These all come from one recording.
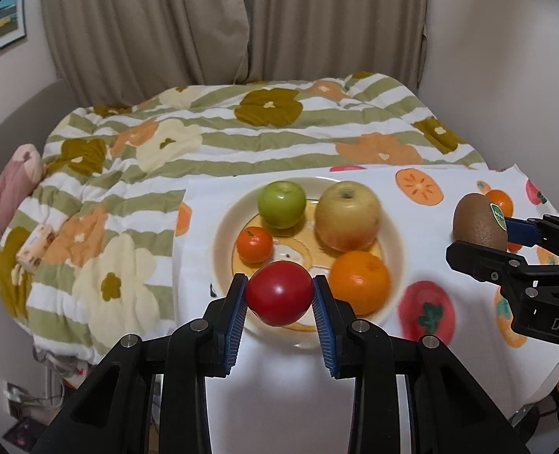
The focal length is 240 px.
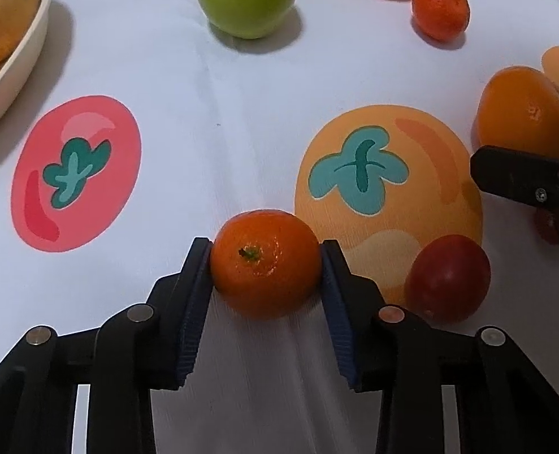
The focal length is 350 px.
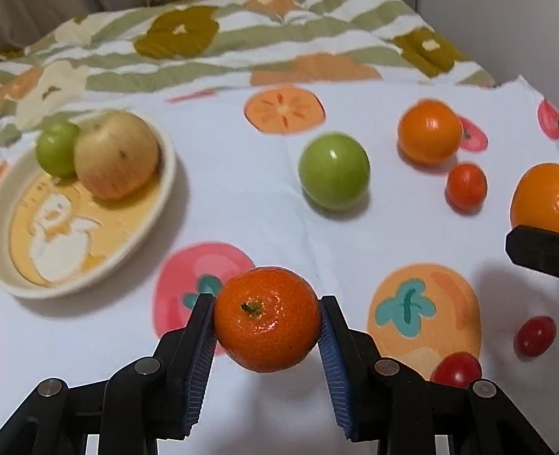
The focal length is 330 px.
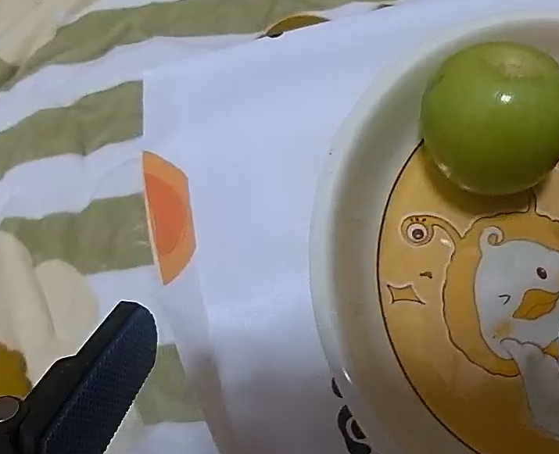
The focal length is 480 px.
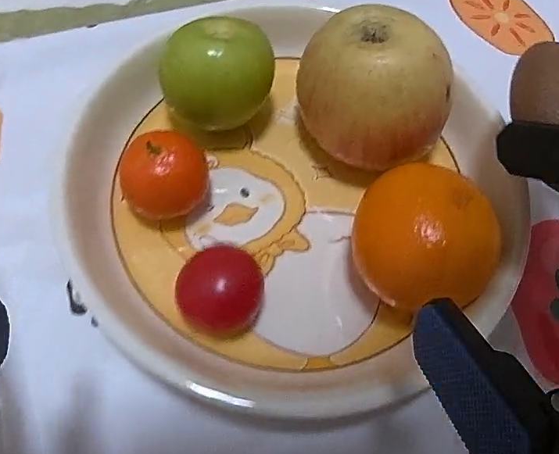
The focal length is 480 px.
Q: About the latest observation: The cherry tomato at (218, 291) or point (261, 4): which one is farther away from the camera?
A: point (261, 4)
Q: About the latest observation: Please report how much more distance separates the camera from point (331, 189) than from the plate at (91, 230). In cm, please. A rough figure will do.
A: 4
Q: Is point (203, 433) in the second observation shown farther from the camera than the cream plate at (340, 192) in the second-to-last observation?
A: No.
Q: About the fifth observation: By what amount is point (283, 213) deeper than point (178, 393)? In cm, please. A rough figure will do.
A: 3
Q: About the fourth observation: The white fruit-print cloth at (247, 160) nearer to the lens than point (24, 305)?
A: Yes.
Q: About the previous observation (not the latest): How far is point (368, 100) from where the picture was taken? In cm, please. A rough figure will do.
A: 16
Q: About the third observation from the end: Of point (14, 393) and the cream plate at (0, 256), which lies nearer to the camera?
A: point (14, 393)
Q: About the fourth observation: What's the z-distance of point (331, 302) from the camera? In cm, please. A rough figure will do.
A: 13
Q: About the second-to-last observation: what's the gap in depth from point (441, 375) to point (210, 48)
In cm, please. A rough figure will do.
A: 35
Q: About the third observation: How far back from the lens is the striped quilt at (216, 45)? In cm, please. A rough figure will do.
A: 73
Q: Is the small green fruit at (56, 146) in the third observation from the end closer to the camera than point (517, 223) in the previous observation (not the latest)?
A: No.
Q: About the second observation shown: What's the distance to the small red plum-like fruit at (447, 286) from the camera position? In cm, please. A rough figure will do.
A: 11
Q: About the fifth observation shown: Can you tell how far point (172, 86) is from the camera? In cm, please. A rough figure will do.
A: 19
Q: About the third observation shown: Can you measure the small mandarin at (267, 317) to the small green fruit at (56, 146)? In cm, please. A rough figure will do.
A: 26
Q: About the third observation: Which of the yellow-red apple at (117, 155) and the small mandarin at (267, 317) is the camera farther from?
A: yellow-red apple
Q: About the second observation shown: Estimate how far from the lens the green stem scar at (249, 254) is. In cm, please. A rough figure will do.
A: 10
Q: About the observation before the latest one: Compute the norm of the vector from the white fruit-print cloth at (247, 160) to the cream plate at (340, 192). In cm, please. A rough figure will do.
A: 6
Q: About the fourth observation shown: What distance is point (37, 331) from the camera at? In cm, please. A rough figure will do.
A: 40
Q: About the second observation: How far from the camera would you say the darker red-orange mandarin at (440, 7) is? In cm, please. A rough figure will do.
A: 15
